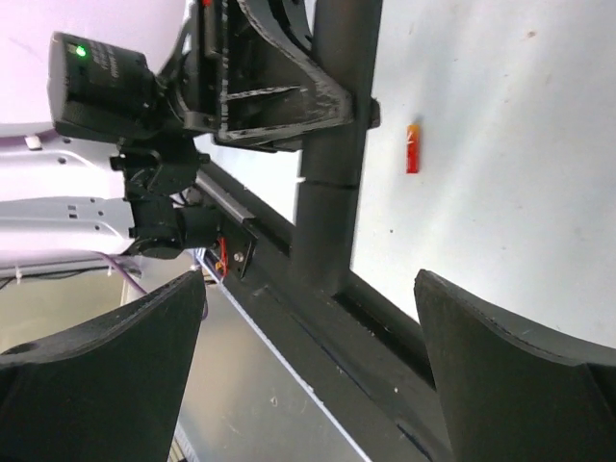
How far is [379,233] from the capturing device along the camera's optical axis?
0.374 metres

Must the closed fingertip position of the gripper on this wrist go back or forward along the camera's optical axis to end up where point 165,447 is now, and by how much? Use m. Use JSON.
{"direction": "back", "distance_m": 0.042}

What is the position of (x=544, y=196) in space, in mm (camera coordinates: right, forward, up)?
(168, 269, 26)

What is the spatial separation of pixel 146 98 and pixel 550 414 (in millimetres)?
282

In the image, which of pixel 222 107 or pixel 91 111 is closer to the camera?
pixel 222 107

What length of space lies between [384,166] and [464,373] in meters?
0.284

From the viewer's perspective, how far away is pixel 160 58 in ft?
2.251

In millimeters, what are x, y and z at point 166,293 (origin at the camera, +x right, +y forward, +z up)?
(-44, 113, -18)

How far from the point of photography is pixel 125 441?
0.283 ft

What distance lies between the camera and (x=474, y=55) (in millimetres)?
298

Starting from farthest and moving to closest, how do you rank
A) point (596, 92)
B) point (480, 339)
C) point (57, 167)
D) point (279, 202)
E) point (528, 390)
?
1. point (279, 202)
2. point (57, 167)
3. point (596, 92)
4. point (480, 339)
5. point (528, 390)

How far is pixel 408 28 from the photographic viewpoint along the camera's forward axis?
1.106ft

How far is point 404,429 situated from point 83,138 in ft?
1.220

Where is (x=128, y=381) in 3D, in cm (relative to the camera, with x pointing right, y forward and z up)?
(-4.3, 8.7, -3.5)

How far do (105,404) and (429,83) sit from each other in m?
0.333

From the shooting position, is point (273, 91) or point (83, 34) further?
point (83, 34)

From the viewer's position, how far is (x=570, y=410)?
0.197ft

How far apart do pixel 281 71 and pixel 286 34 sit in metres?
0.025

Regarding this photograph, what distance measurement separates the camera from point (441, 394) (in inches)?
4.67

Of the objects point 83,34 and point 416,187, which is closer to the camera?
point 416,187

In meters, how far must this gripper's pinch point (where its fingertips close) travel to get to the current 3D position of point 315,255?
0.055

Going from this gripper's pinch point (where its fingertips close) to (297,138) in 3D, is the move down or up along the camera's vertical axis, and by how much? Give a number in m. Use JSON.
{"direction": "up", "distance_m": 0.070}

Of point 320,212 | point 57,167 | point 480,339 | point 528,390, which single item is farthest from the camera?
point 57,167

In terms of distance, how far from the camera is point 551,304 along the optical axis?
270 millimetres

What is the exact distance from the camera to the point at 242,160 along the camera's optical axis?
0.539m

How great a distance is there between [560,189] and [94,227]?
0.452 m

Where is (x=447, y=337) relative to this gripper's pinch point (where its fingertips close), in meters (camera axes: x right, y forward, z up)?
(0.042, -0.037, -0.014)
